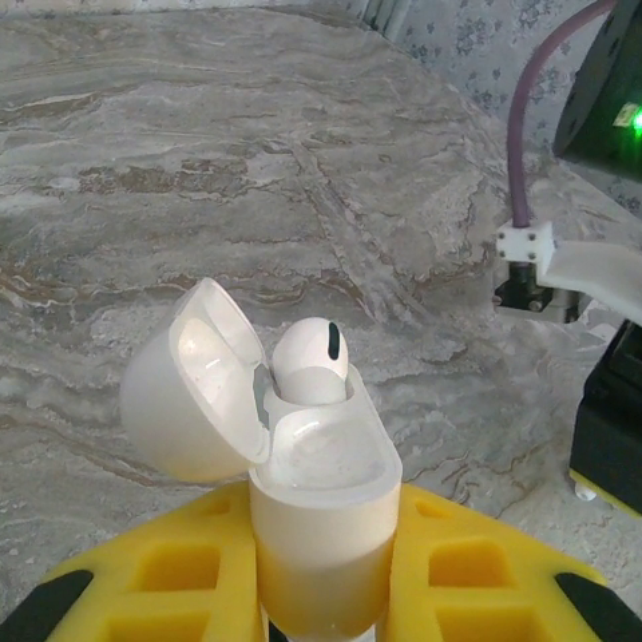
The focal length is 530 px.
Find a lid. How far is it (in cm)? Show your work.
Pixel: (193, 387)
Edge pixels: (152, 335), (259, 463)
Apparent size = sqrt((259 - 152)^2 + (463 - 335)^2) = 167 px
Actual size ≈ 2.1 cm
Depth = focal length * actual size / apparent size = 530 * 2.1 / 167 = 6.7 cm
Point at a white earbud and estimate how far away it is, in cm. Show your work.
Pixel: (312, 355)
Edge pixels: (272, 361), (348, 361)
Apparent size = 348 - 272 = 76 px
Actual size ≈ 1.4 cm
Depth = focal length * actual size / apparent size = 530 * 1.4 / 76 = 9.8 cm
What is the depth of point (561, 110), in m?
0.643
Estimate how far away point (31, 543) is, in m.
0.198
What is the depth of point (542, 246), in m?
0.234
